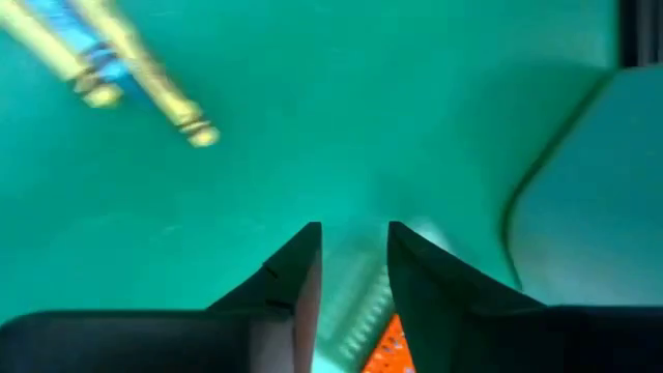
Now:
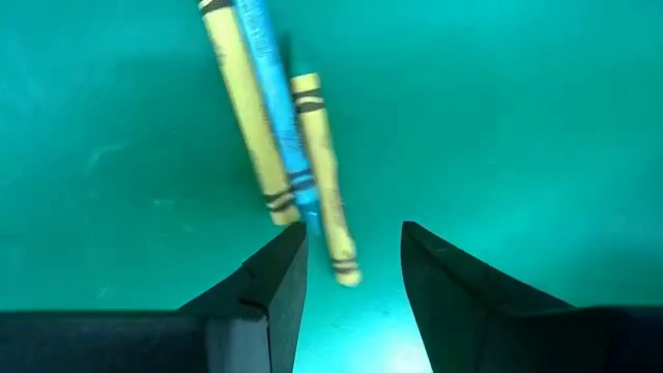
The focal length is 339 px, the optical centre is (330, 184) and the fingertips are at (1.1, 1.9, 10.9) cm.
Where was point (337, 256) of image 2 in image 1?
[182, 122]
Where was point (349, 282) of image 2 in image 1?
[202, 143]
